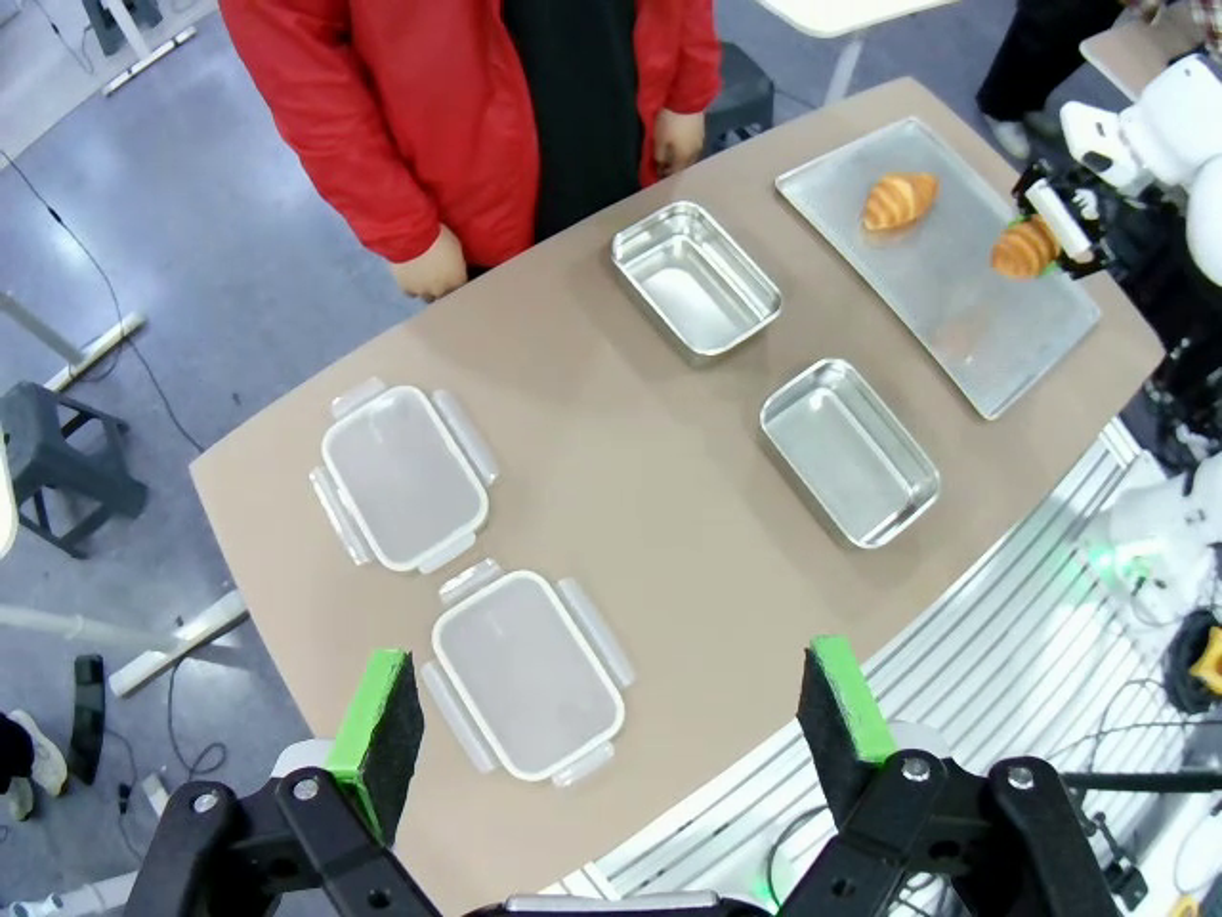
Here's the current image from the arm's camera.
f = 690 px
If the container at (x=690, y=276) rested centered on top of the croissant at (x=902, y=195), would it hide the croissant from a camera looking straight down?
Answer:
yes
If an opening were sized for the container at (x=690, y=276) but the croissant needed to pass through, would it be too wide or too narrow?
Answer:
too wide
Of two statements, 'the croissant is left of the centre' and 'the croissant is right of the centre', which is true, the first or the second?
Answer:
the second
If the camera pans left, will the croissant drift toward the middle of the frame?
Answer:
no
